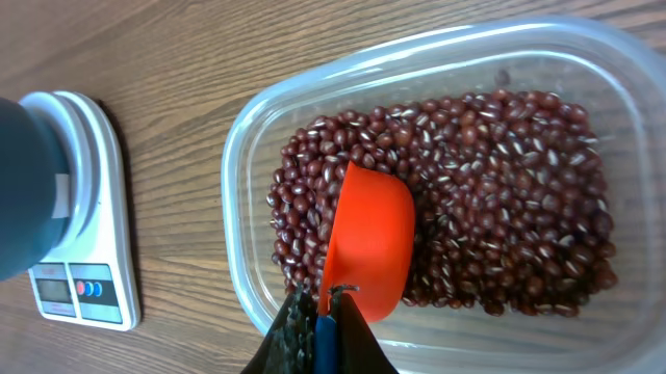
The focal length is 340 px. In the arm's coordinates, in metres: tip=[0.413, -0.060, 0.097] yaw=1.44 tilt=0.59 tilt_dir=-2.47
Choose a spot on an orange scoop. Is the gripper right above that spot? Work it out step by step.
Orange scoop: at (370, 244)
Spot straight below the gripper: (357, 287)
Gap right in the picture: about 0.004 m
Gap up in the picture: about 0.015 m
Picture right, in the arm's axes = (cos(yaw), sin(yaw)) = (cos(1.44), sin(1.44)) = (0.130, 0.991)
Picture up, in the arm's axes = (-sin(yaw), cos(yaw)) = (-0.991, 0.130)
Move = gap right * picture right + gap up * picture up = 0.004 * (0.130, 0.991) + 0.015 * (-0.991, 0.130) = (-0.014, 0.006) m
New position = tip + move = (0.413, -0.060) + (-0.014, 0.006) = (0.399, -0.054) m
Distance to move = sqrt((-0.014)^2 + 0.006^2) = 0.015 m
Lined up (within 0.02 m)? 0.015 < 0.02, so yes
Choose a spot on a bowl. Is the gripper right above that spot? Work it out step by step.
Bowl: at (507, 347)
Spot straight below the gripper: (357, 287)
Gap right in the picture: about 0.049 m
Gap up in the picture: about -0.047 m
Picture right, in the arm's axes = (cos(yaw), sin(yaw)) = (cos(1.44), sin(1.44)) = (0.130, 0.991)
Picture up, in the arm's axes = (-sin(yaw), cos(yaw)) = (-0.991, 0.130)
Move = gap right * picture right + gap up * picture up = 0.049 * (0.130, 0.991) + (-0.047) * (-0.991, 0.130) = (0.053, 0.042) m
New position = tip + move = (0.413, -0.060) + (0.053, 0.042) = (0.466, -0.018) m
Distance to move = sqrt(0.053^2 + 0.042^2) = 0.068 m
Lined up (within 0.02 m)? 0.068 >= 0.02, so no
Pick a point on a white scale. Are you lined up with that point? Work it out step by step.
White scale: at (81, 278)
Spot straight below the gripper: (357, 287)
Gap right in the picture: about -0.298 m
Gap up in the picture: about -0.057 m (as if seen from straight overhead; perspective puts the point's pixel above the landing spot)
Picture right, in the arm's axes = (cos(yaw), sin(yaw)) = (cos(1.44), sin(1.44)) = (0.130, 0.991)
Picture up, in the arm's axes = (-sin(yaw), cos(yaw)) = (-0.991, 0.130)
Move = gap right * picture right + gap up * picture up = -0.298 * (0.130, 0.991) + (-0.057) * (-0.991, 0.130) = (0.018, -0.303) m
New position = tip + move = (0.413, -0.060) + (0.018, -0.303) = (0.431, -0.363) m
Distance to move = sqrt(0.018^2 + (-0.303)^2) = 0.304 m
Lined up (within 0.02 m)? 0.304 >= 0.02, so no
